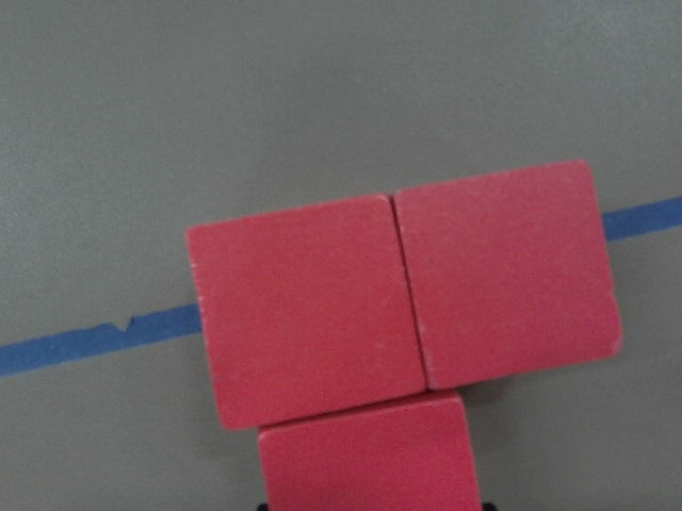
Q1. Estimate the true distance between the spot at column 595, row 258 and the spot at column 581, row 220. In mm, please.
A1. 10 mm

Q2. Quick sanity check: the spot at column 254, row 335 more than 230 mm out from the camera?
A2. No

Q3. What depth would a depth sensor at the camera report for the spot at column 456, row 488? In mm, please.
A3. 127 mm

